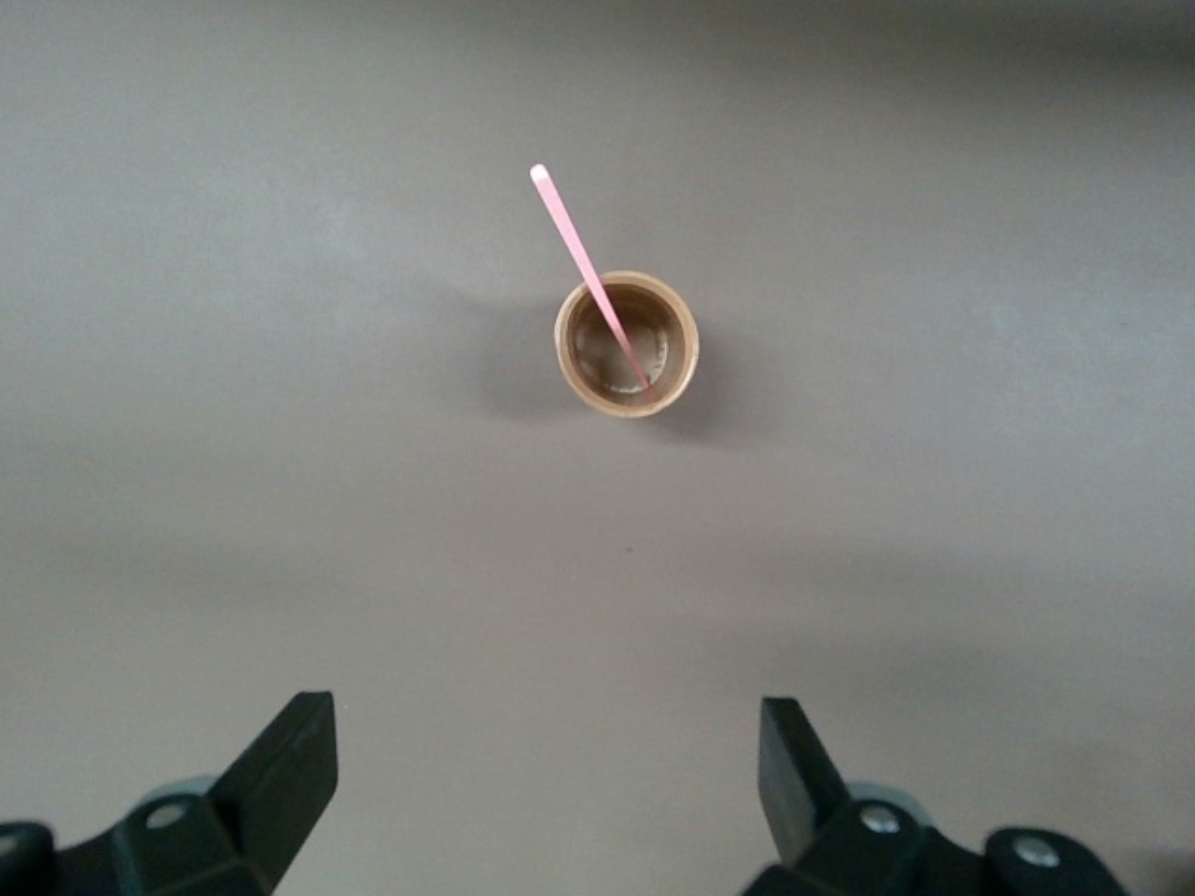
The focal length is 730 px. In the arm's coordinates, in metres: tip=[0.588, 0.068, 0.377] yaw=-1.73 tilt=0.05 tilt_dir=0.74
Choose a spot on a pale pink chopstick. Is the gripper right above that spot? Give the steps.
Pale pink chopstick: pixel (594, 290)
Spot straight below the gripper: (603, 488)
Error right in the picture ≈ 0.000 m
Error up in the picture ≈ 0.129 m
Picture right, in the arm's axes = (cos(yaw), sin(yaw)) = (cos(-1.73), sin(-1.73)) = (-0.159, -0.987)
Picture up, in the arm's axes = (-sin(yaw), cos(yaw)) = (0.987, -0.159)
Move = error right · picture right + error up · picture up = 0.000 · (-0.159, -0.987) + 0.129 · (0.987, -0.159) = (0.127, -0.021) m
New position = tip + move = (0.588, 0.068) + (0.127, -0.021) = (0.715, 0.047) m
Length of the move = √(0.127² + (-0.021)²) = 0.129 m
Lined up (within 0.02 m)? 0.129 ≥ 0.02, so no
